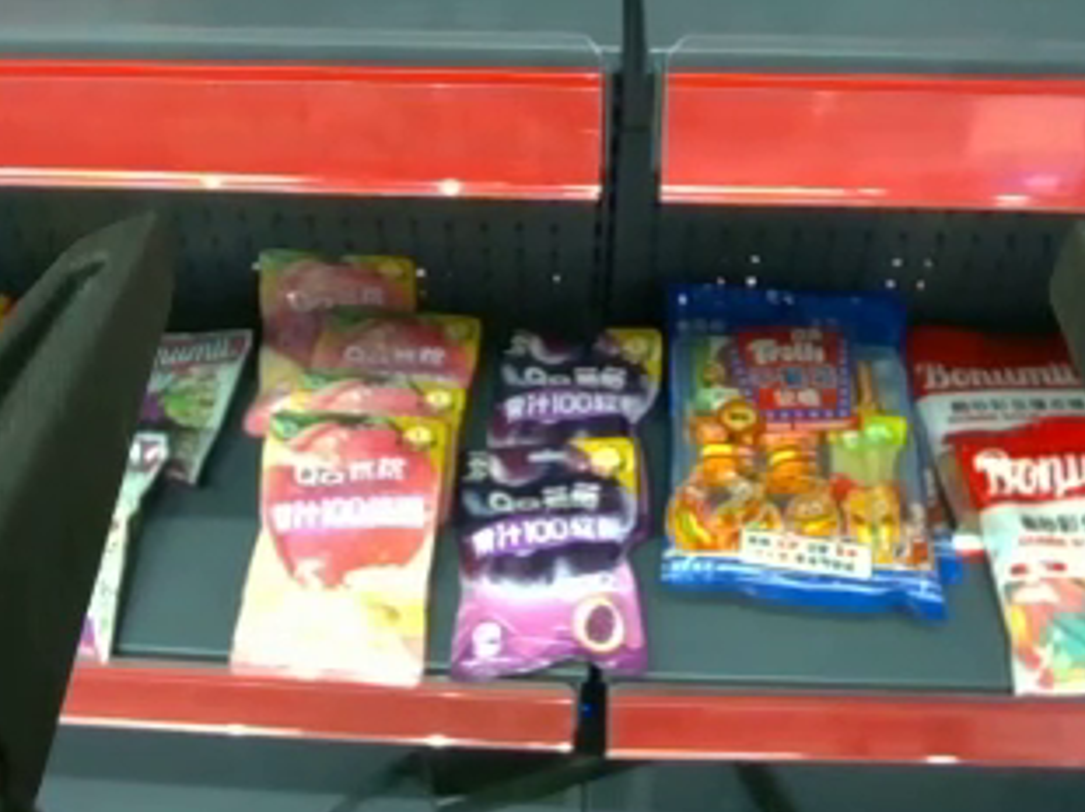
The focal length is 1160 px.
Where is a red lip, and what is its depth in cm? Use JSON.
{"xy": [292, 117], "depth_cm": 35.7}
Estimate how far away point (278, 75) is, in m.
0.35
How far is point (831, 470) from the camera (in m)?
0.69
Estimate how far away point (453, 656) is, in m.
0.64
